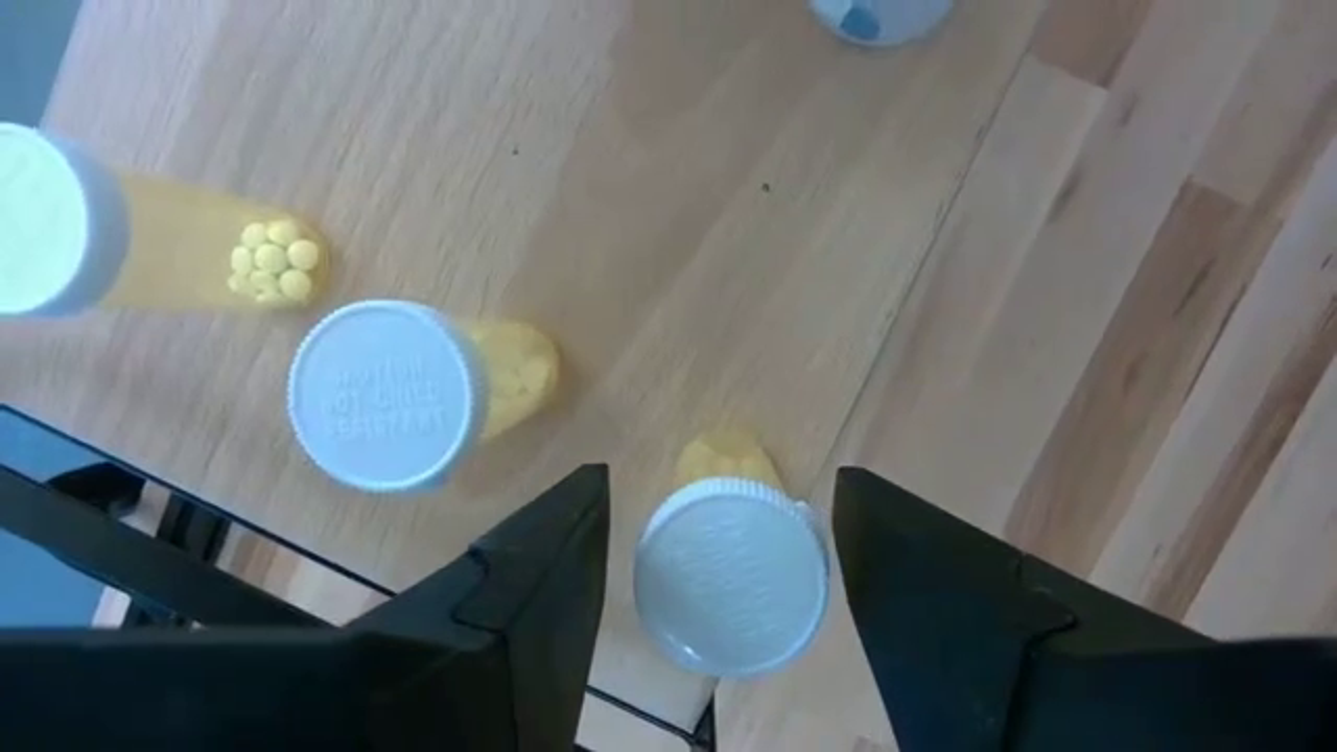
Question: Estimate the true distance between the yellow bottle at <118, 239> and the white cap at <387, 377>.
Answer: ~5 centimetres.

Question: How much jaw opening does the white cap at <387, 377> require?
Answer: ~3 centimetres.

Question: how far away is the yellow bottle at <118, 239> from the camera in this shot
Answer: ~10 centimetres.

